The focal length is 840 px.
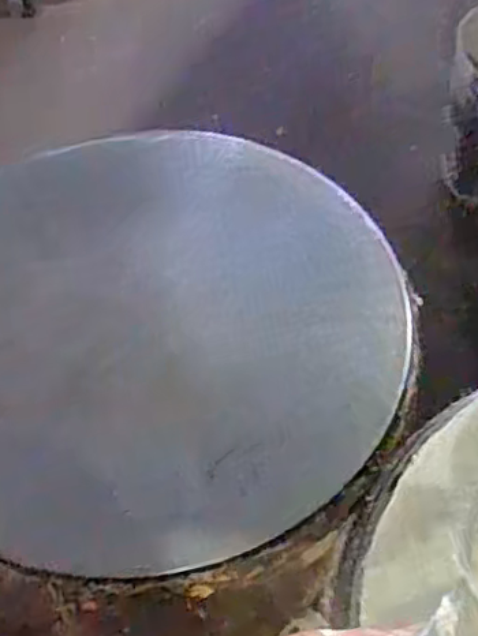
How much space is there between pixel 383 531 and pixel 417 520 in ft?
0.077

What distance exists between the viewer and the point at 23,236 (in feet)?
2.349

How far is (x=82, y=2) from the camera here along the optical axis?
231.3 centimetres

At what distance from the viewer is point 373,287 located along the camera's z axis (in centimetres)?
63.7

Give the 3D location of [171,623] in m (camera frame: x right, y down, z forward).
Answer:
(-0.044, 0.200, 0.538)

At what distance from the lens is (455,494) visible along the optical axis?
1.704 feet

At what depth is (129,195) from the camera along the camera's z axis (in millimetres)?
702

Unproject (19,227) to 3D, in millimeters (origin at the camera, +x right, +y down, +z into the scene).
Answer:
(-183, -75, 722)

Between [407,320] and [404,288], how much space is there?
30mm

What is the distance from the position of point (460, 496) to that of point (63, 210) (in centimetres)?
40.4

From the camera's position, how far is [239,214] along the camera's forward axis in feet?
2.240

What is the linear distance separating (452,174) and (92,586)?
1534mm

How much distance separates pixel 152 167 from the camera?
716mm

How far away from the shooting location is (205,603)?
21.26 inches

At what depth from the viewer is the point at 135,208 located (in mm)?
692

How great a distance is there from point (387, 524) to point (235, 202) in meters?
0.300

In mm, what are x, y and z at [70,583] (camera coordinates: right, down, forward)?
(-107, 168, 526)
